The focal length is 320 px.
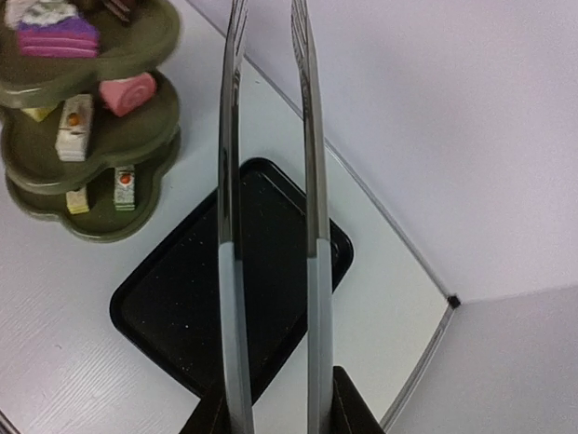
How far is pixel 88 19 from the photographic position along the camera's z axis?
0.671ft

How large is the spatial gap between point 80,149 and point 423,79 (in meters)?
0.463

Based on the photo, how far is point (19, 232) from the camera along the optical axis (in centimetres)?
33.4

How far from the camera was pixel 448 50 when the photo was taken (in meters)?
0.373

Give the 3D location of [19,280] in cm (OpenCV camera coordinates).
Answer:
(-36.4, 8.5, 31.9)

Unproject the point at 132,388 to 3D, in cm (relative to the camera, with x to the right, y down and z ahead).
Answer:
(-20.8, 22.9, 35.0)

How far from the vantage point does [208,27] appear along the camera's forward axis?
22.66 inches

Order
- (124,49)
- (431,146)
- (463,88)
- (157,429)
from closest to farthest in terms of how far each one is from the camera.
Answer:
(124,49), (157,429), (463,88), (431,146)

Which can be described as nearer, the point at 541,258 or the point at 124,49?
the point at 124,49

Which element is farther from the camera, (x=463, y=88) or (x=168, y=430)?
(x=463, y=88)

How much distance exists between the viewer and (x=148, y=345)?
37.7 cm

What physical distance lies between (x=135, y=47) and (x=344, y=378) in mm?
273

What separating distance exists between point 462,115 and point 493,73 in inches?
3.39

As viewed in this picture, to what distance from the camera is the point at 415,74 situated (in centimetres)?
43.1

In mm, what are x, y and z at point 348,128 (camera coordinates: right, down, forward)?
(113, -168, 583)

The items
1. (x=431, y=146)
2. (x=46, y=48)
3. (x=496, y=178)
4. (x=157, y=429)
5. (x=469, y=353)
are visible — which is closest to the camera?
(x=46, y=48)

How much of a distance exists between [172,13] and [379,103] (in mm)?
374

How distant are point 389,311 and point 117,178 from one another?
20.15 inches

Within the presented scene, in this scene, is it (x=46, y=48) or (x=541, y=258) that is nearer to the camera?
(x=46, y=48)

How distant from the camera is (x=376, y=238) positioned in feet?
1.974

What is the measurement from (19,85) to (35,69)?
2.2 centimetres

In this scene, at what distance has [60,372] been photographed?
1.022ft

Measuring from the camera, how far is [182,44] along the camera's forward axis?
0.538 m
